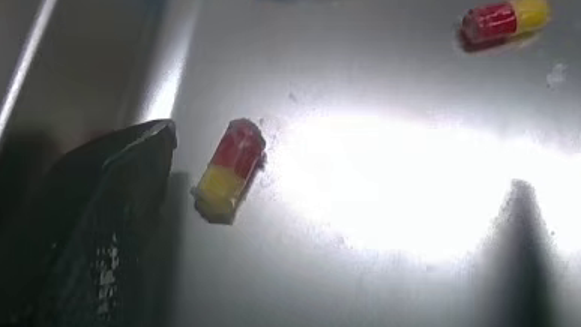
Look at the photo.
Physically, the red-yellow capsule is about two centimetres in length.
